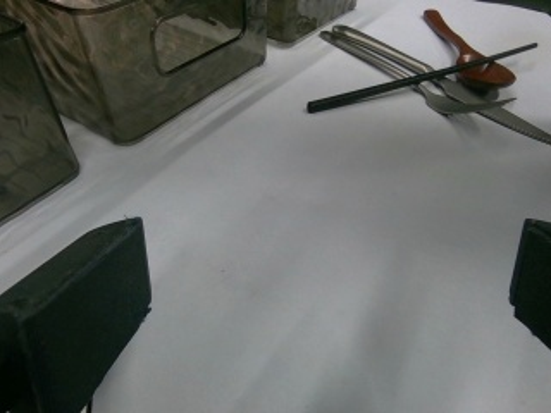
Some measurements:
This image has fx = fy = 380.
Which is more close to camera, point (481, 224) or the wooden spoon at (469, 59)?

Point (481, 224)

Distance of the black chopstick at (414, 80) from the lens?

288 millimeters

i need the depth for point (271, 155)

226 millimeters

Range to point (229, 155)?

223 millimeters

